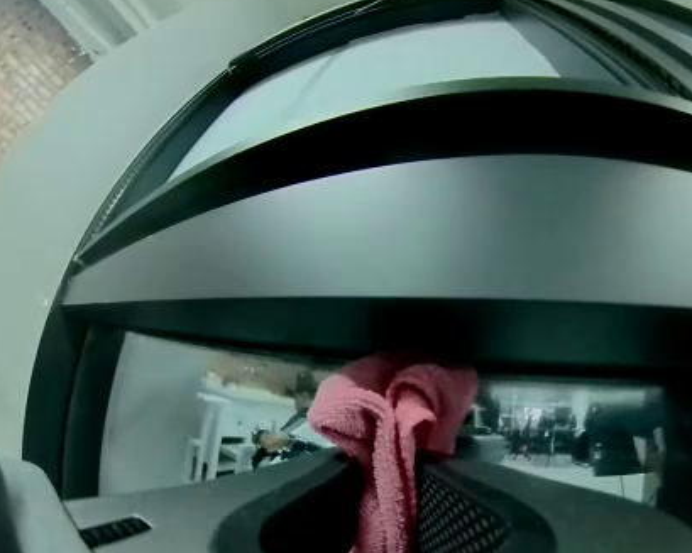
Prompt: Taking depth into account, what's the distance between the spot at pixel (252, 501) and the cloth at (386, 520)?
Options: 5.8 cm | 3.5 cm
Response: 5.8 cm

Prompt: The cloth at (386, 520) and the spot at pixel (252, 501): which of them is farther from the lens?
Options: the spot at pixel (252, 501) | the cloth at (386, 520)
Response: the cloth at (386, 520)

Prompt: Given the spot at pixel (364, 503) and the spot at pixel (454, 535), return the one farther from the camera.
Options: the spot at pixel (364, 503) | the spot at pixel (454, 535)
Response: the spot at pixel (364, 503)

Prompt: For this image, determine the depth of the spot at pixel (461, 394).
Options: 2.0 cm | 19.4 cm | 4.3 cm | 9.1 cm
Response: 9.1 cm

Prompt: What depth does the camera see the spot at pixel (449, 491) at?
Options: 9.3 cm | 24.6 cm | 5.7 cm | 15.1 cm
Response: 5.7 cm

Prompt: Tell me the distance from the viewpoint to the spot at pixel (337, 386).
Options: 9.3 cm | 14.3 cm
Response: 9.3 cm

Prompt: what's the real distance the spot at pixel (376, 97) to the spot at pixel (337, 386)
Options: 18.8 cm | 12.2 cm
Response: 12.2 cm

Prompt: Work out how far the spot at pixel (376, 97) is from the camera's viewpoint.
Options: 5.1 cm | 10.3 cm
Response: 10.3 cm

